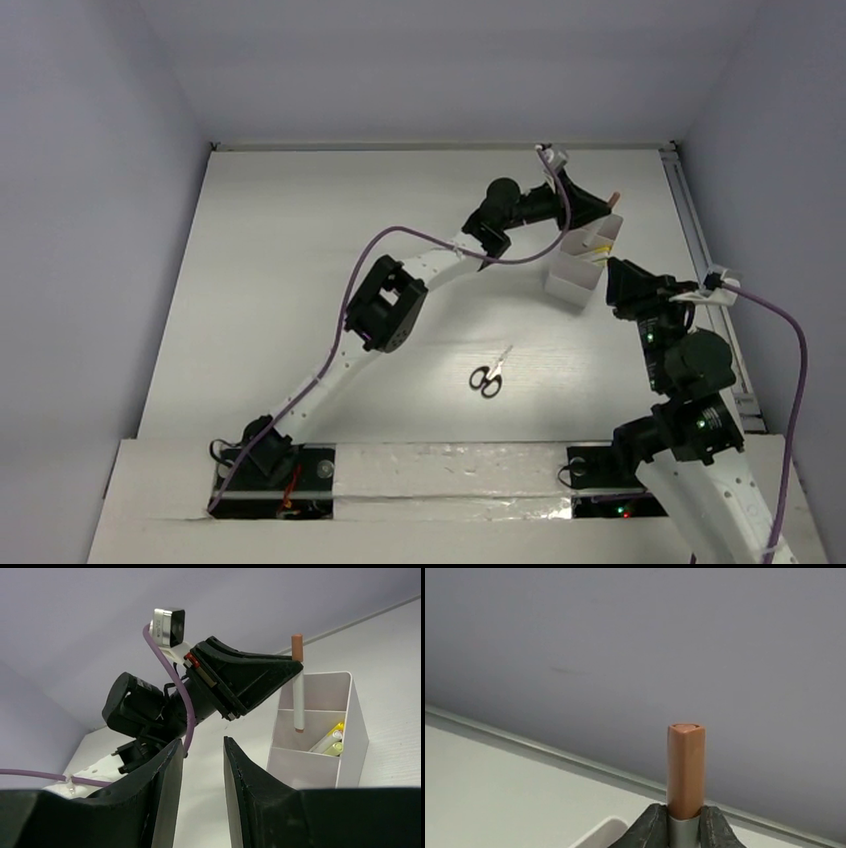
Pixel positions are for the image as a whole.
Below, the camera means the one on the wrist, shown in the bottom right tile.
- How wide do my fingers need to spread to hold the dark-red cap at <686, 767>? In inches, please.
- 0.4 in
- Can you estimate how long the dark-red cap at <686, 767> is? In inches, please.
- 1.1 in
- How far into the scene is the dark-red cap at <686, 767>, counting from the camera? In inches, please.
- 5.0 in
